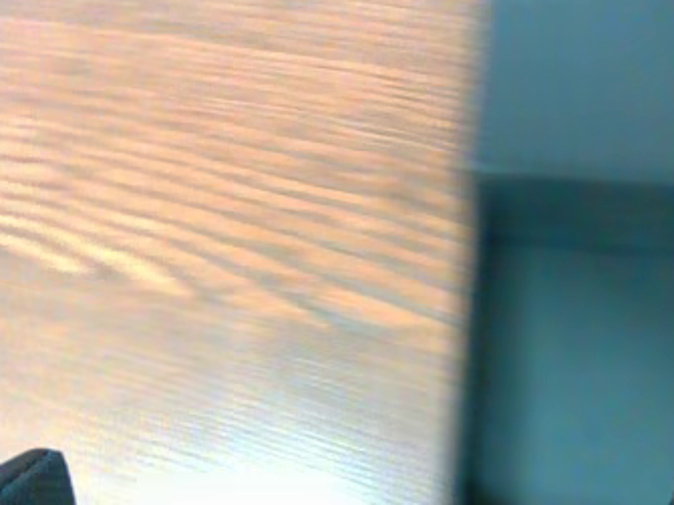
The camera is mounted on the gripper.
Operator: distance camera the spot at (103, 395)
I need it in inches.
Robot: Maybe 13.1 in.
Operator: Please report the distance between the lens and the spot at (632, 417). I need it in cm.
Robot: 27.6 cm from the camera.
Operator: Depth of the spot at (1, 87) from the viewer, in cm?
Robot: About 39.3 cm.
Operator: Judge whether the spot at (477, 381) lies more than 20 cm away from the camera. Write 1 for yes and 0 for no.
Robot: 1
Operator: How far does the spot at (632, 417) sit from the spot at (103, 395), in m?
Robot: About 0.252 m, straight-line.
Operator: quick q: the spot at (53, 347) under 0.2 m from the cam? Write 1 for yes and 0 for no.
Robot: 0
